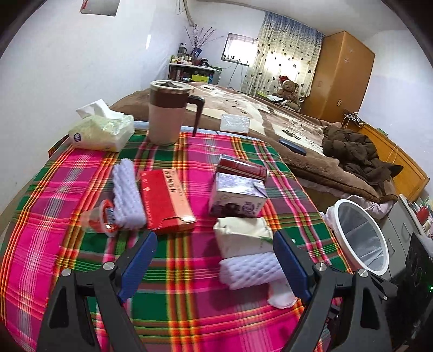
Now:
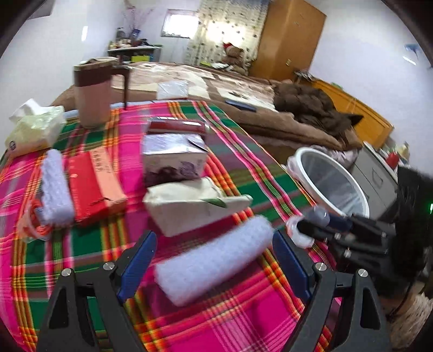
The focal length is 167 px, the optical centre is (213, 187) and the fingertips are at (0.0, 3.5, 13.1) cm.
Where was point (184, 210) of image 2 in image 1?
[243, 241]
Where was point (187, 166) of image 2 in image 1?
[249, 205]
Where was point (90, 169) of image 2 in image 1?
[163, 187]
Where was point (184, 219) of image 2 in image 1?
[242, 248]
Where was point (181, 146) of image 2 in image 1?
[248, 189]
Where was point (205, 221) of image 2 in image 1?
[257, 253]
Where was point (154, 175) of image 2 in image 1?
[221, 207]
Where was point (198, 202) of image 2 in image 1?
[255, 237]
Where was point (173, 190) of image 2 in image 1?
[236, 223]
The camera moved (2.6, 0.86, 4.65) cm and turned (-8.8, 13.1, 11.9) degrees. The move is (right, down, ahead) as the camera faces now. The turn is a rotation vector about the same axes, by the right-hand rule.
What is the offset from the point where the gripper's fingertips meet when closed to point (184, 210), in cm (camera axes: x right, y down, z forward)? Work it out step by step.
Same point in image 1: (243, 241)
Lens distortion: too large to triangulate
Estimated depth ≈ 13.2 cm
Right of the camera = (x − centre x) × depth ÷ focal length = (184 − 213) × 13.2 ÷ 167 = -2.3 cm
Down from the camera = (y − centre y) × depth ÷ focal length = (210 − 187) × 13.2 ÷ 167 = 1.8 cm
Offset = (right, down, depth) − fingertips = (-2.3, 1.8, 13.2) − (0.0, 3.5, 13.1) = (-2.3, -1.7, 0.1) cm
Between the fingers? maybe
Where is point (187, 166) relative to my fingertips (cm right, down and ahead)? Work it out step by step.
Same point in image 1: (249, 205)
Lens distortion: small
Corrected for the turn = (249, 205) rotated by (8.8, -13.1, -11.9) degrees = (211, 176)
Parallax in x = 211 − 187 = 24 px
Pixels from centre = 211 − 213 = -2 px
Depth = (focal length × move right − pixels from centre × move ahead) ÷ parallax = (167 × 2.6 − (-2) × 4.65) ÷ 24 = (434.2 − (-9.3)) ÷ 24 = 443.5 ÷ 24 = 18.5 cm
Right of the camera = (x − centre x) × depth ÷ focal length = (187 − 213) × 18.5 ÷ 167 = -2.9 cm
Down from the camera = (y − centre y) × depth ÷ focal length = (166 − 187) × 18.5 ÷ 167 = -2.3 cm
Offset = (right, down, depth) − fingertips = (-2.9, -2.3, 18.5) − (0.0, 3.5, 13.1) = (-2.9, -5.8, 5.4) cm
Between the fingers? no
